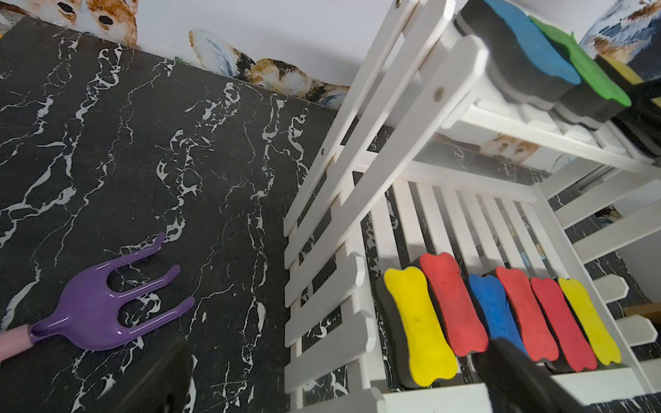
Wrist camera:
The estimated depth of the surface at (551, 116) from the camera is 16cm.
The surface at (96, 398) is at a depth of 26cm.
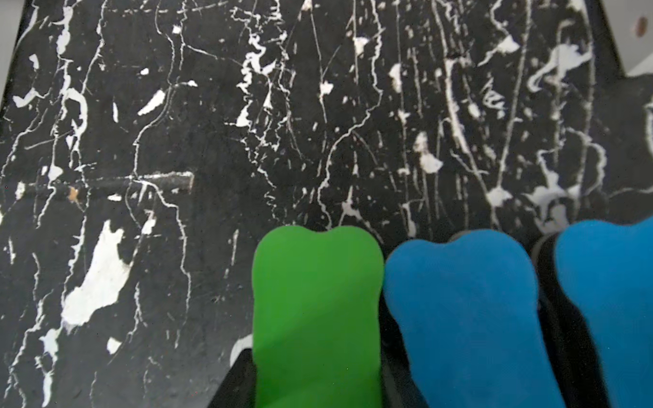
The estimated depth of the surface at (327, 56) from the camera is 13cm.
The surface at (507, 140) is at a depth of 11cm.
